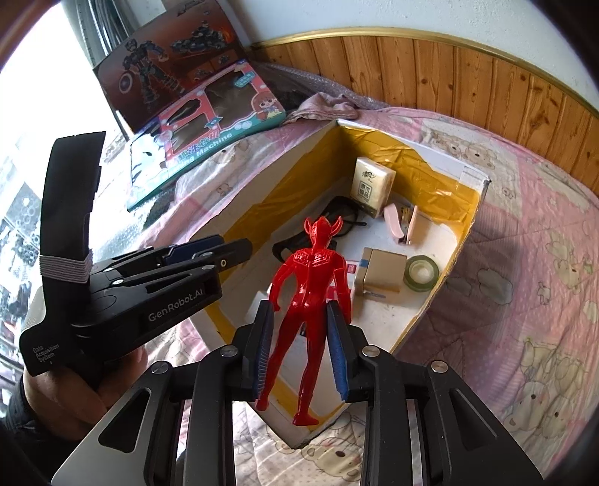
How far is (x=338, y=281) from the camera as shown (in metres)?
0.120

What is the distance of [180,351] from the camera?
0.288 m

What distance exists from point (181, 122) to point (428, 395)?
72.9 cm

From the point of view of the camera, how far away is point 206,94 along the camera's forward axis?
52.4 centimetres

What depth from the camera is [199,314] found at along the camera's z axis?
0.642ft

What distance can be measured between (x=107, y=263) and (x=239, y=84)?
585mm

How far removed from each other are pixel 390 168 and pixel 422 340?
22.9 centimetres

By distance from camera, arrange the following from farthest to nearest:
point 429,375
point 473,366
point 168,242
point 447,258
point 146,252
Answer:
1. point 168,242
2. point 447,258
3. point 473,366
4. point 146,252
5. point 429,375

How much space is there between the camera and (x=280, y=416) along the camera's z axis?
132 mm

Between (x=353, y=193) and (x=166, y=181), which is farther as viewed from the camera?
(x=166, y=181)

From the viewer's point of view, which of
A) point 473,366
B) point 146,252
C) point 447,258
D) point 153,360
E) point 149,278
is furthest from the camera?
point 153,360

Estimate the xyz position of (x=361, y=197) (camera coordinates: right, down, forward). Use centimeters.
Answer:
(9.4, -7.3, 32.1)

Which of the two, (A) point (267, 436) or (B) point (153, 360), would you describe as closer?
(A) point (267, 436)

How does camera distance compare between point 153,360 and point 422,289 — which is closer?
point 422,289

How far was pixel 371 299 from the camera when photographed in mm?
267

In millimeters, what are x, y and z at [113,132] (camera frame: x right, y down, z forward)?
(-4003, -2536, 3369)

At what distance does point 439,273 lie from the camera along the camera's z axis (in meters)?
0.255

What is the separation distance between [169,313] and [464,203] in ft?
1.019

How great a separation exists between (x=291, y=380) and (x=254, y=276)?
0.515ft

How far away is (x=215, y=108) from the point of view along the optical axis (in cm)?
51.4

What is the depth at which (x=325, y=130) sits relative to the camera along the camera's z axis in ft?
0.961

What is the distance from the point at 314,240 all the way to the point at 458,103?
0.539 meters

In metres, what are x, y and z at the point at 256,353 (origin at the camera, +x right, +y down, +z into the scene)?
(-0.015, 0.039, 0.079)
